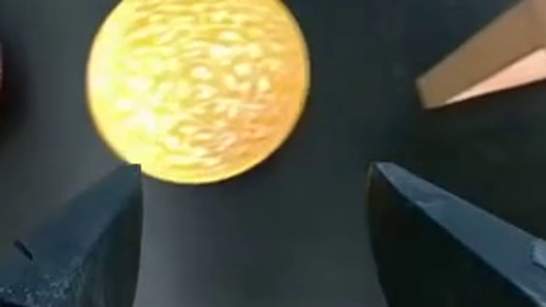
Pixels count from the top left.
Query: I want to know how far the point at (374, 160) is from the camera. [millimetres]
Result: Around 385 millimetres.
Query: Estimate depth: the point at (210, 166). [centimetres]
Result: Maybe 32.7 centimetres.
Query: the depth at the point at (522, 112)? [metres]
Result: The camera is 0.396 metres from the point at (522, 112).
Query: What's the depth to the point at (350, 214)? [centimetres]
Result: It's about 38.0 centimetres away.
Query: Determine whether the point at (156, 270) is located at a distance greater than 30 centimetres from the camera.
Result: Yep
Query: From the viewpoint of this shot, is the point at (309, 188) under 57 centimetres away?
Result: Yep
